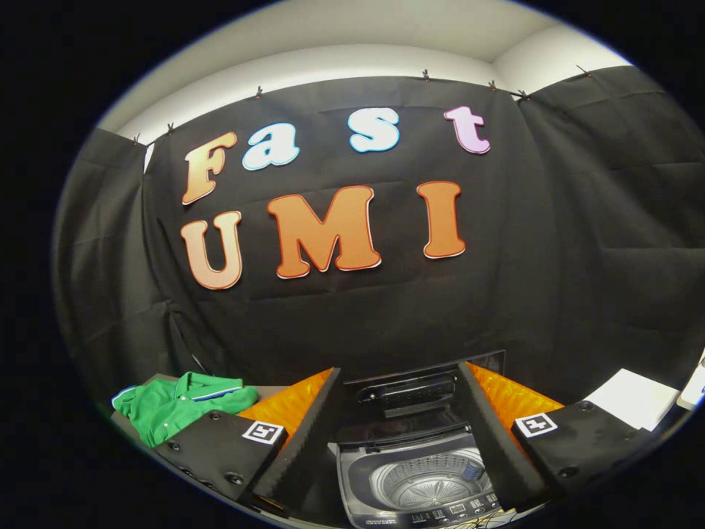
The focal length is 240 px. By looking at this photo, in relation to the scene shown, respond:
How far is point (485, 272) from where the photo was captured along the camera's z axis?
81.7cm

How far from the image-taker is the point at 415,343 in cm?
85.1

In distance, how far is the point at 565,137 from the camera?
637 mm

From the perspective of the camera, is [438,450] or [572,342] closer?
[438,450]

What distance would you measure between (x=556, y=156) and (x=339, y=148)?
997 mm

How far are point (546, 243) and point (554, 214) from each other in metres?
0.167

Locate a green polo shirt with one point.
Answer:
(175, 408)

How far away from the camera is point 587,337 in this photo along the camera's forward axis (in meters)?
0.627

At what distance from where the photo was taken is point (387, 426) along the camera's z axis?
34.3 cm

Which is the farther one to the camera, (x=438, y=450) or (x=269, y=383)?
(x=269, y=383)

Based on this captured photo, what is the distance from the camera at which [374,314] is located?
857 millimetres

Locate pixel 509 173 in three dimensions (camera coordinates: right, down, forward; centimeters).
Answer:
(64.0, -46.0, 79.4)

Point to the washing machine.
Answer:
[415,477]

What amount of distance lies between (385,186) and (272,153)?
495mm

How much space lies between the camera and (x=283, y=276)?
34.07 inches

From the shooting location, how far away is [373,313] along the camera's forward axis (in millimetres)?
856

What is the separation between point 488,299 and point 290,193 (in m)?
0.893

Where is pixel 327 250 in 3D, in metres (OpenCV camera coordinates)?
(-0.088, -0.058, 0.848)

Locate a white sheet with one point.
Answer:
(633, 400)
